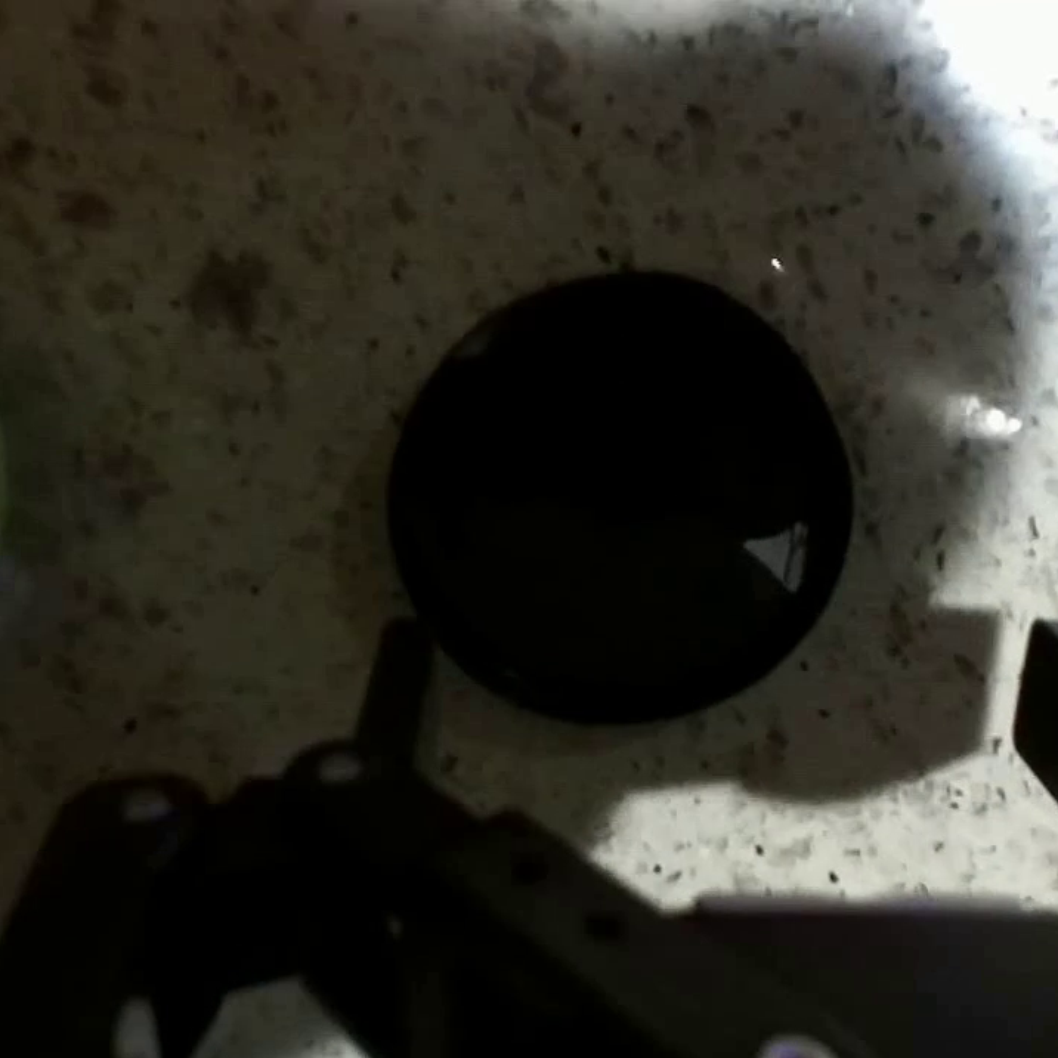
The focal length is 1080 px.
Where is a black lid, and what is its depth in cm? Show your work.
Position in the image: (619, 492)
Opposite edges: (414, 602), (821, 399)
Apparent size = sqrt((821 - 414)^2 + (602 - 399)^2) = 455 px
True size: about 7.6 cm
Distance from the camera = focal length * true size / apparent size = 1080 * 7.6 / 455 = 18.0 cm
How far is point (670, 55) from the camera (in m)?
0.17
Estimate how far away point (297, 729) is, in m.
0.21
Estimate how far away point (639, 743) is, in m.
0.20
